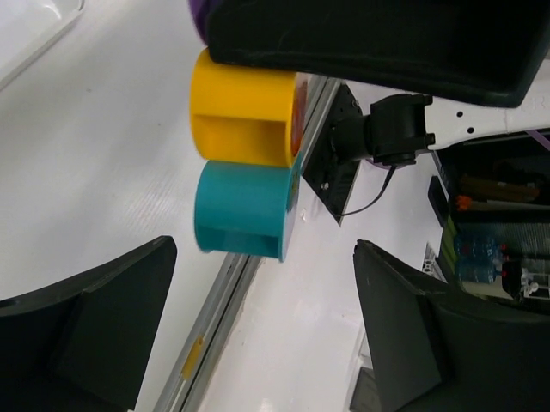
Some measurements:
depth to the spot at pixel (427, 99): 0.397 metres.
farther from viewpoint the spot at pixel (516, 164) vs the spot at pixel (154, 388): The spot at pixel (516, 164).
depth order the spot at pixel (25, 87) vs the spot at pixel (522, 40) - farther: The spot at pixel (25, 87).
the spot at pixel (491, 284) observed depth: 3.561 metres.
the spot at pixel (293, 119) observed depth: 0.106 metres.
